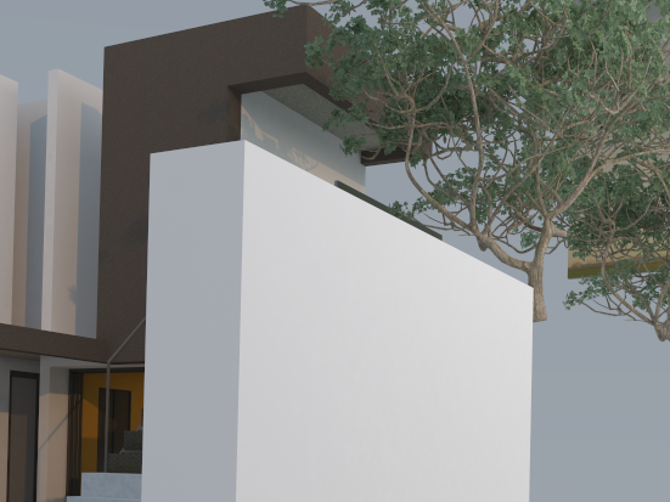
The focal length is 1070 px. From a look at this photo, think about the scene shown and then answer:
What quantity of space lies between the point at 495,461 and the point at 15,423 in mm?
8388

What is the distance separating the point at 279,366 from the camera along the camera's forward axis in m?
4.73

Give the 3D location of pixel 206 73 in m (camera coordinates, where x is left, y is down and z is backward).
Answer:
(1.45, -1.96, -12.48)

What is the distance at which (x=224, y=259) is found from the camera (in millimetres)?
4550

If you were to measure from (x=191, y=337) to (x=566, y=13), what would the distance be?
18.6ft

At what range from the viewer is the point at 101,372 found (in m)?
13.4

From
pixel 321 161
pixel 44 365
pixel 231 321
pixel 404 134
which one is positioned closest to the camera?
pixel 231 321

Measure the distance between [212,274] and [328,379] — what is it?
0.92 meters

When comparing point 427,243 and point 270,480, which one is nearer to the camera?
point 270,480

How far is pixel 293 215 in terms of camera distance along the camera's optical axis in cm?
495

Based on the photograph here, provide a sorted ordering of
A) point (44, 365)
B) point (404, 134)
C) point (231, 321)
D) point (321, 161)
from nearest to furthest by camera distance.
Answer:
point (231, 321) → point (404, 134) → point (44, 365) → point (321, 161)

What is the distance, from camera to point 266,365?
463 cm

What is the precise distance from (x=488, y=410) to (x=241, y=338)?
3.20 m

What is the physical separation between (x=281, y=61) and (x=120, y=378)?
5.02 meters

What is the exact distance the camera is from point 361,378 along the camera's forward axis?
18.0 feet

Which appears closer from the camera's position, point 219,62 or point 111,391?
point 219,62

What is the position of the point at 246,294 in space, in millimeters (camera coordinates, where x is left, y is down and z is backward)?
(371, 181, -4520)

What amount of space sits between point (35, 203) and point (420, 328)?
9834mm

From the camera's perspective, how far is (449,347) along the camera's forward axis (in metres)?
6.64

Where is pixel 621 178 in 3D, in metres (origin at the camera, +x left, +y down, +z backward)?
(-3.89, -0.95, -15.25)

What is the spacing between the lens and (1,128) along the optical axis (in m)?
14.1

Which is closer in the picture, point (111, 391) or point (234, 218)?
point (234, 218)

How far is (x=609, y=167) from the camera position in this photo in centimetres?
2279
